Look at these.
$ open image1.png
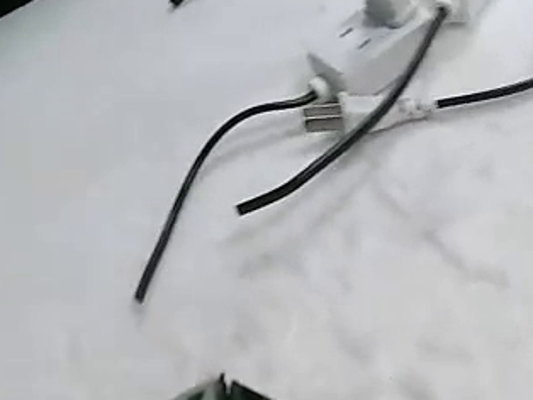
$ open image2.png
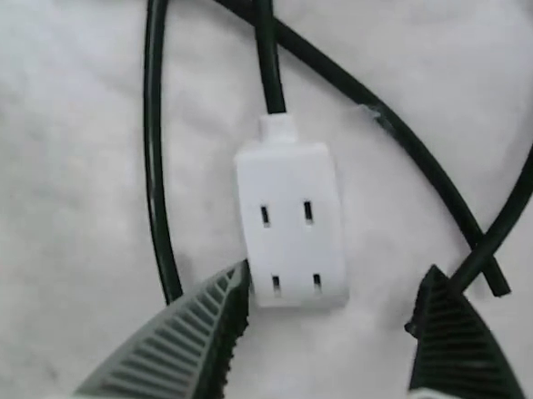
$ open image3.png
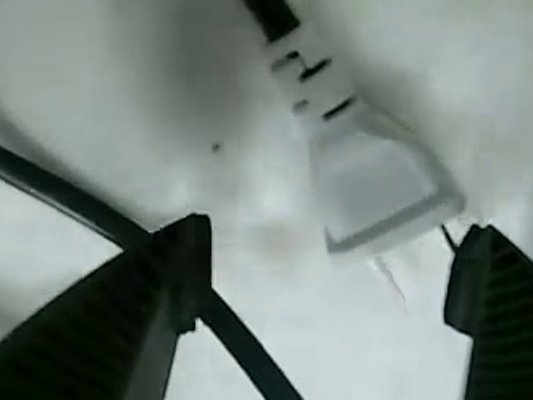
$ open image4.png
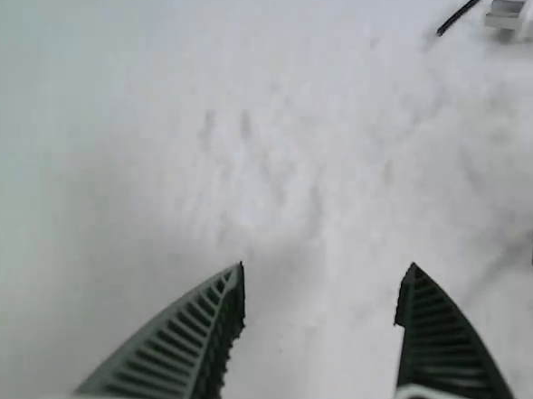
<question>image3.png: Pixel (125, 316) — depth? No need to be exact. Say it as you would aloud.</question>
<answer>Four inches.</answer>
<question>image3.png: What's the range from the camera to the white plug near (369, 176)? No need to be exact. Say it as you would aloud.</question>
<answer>Five inches.</answer>
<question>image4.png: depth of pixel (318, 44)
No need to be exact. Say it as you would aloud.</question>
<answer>Nine inches.</answer>
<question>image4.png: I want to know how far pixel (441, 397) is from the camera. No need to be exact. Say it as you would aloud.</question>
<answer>Three inches.</answer>
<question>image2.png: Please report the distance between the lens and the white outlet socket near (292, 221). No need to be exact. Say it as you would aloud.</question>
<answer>Five inches.</answer>
